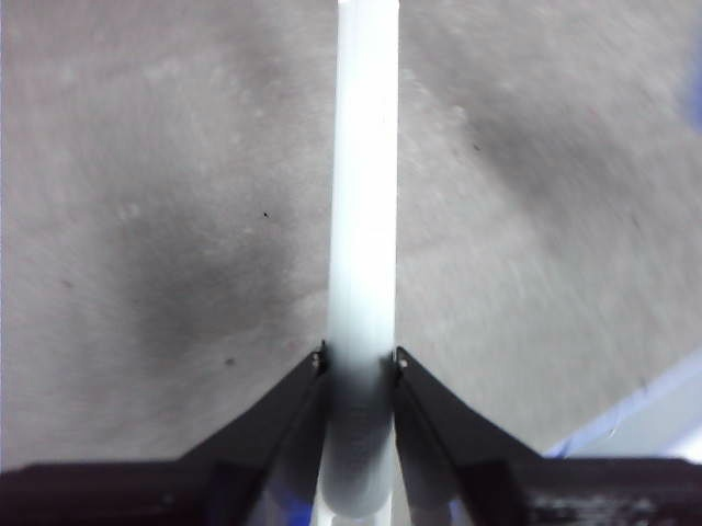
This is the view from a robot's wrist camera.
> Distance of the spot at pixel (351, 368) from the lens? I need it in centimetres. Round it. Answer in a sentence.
It's 12 centimetres away.
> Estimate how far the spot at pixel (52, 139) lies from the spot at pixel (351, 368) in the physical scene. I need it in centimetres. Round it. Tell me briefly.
Just about 38 centimetres.
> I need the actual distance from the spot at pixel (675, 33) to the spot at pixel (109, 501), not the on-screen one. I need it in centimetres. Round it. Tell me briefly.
Estimated: 81 centimetres.
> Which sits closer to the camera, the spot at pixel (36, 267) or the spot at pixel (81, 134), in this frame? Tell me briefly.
Should be the spot at pixel (36, 267).
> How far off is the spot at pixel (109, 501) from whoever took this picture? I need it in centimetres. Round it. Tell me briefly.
Approximately 5 centimetres.
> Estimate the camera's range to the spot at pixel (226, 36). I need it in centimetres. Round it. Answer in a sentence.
I'd say 48 centimetres.
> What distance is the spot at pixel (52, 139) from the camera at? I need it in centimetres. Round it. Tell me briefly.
Roughly 39 centimetres from the viewpoint.
